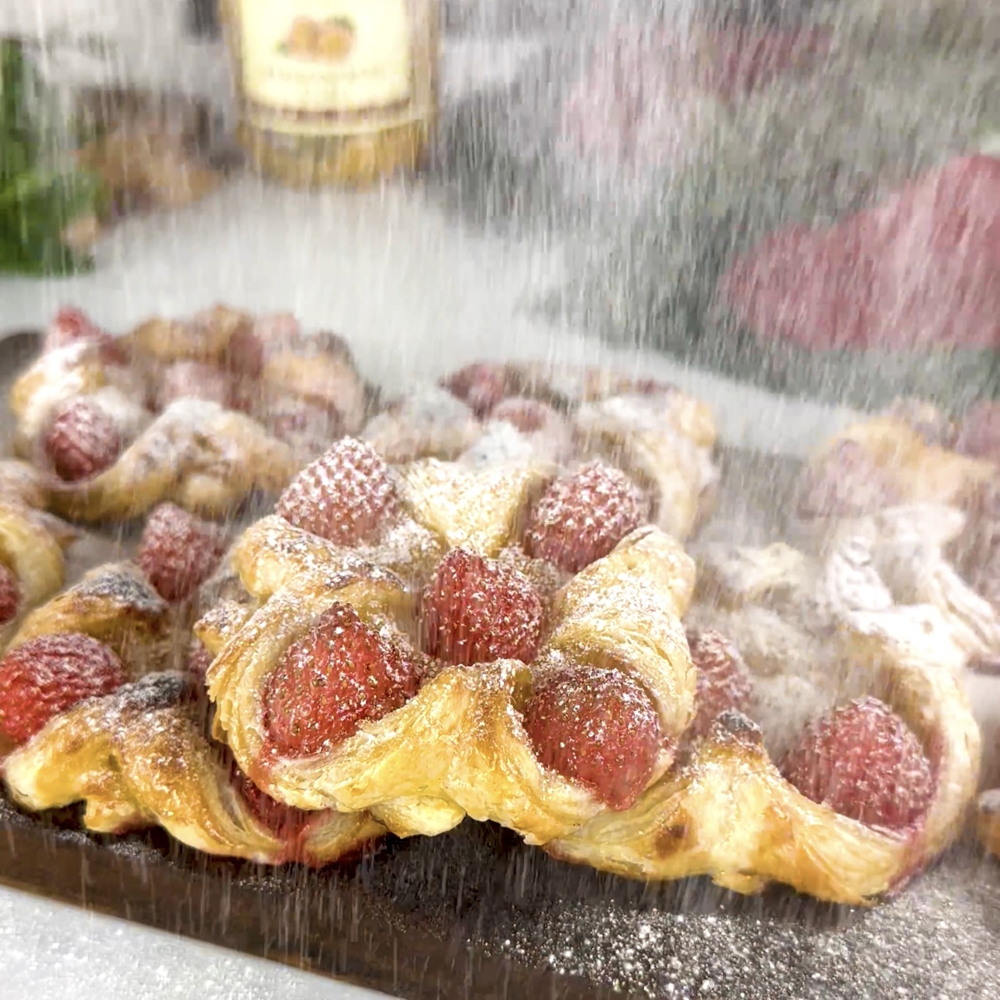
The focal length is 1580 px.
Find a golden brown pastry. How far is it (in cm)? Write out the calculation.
Location: (457, 700)
Edges: (209, 688), (685, 644)
Size in the image = √((685 − 209)² + (688 − 644)²) = 478 px
Physical size ≈ 9.4 cm
Distance = focal length × physical size / size in the image = 1580 × 9.4 / 478 = 31.1 cm
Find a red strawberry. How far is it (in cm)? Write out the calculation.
Location: (334, 684)
Edges: (270, 734), (390, 642)
Size in the image = √((390 − 270)² + (734 − 642)²) = 151 px
Physical size ≈ 2.9 cm
Distance = focal length × physical size / size in the image = 1580 × 2.9 / 151 = 30.3 cm
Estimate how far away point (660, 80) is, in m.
0.452
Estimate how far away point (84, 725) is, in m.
0.321
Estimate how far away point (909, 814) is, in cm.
31.4
